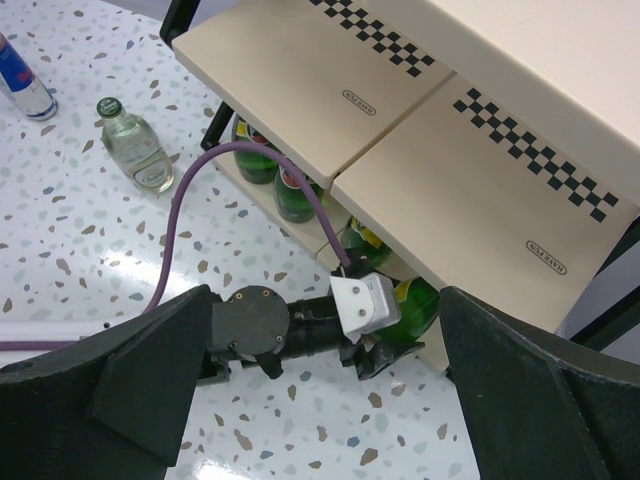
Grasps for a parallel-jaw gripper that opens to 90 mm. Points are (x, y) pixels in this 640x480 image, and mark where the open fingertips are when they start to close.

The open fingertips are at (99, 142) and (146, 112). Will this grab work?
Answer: Yes

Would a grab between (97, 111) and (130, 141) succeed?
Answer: Yes

